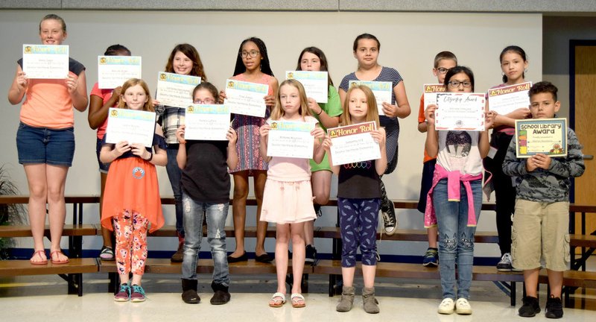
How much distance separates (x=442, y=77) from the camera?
16.6ft

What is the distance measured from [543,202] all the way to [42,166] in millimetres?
3390

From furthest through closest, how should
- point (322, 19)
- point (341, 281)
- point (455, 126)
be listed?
point (322, 19) > point (341, 281) > point (455, 126)

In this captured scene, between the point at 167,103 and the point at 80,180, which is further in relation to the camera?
the point at 80,180

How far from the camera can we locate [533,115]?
4.30 meters

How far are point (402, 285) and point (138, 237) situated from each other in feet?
7.53

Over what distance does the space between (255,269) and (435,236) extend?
1.37 meters

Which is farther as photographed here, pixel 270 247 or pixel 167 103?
pixel 270 247

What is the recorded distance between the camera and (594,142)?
291 inches

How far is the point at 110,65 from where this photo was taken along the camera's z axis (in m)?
4.77

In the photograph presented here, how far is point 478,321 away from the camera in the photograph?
420 cm

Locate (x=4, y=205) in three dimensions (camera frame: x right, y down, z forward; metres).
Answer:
(-2.93, 0.44, 6.59)

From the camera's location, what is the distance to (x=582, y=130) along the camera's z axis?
739 centimetres

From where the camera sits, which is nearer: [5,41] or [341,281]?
[341,281]

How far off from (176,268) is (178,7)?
2.95 meters

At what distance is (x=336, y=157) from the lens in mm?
4309

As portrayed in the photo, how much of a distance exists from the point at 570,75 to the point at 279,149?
176 inches

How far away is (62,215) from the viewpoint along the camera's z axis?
476 centimetres

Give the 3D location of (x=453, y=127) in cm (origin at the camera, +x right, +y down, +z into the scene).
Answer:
(100, -21, 424)

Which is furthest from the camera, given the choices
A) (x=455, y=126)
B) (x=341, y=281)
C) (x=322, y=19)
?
(x=322, y=19)

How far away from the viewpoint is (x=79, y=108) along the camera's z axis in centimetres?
475

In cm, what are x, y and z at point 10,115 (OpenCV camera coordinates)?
(-297, -46, 682)

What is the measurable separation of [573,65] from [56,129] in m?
5.55
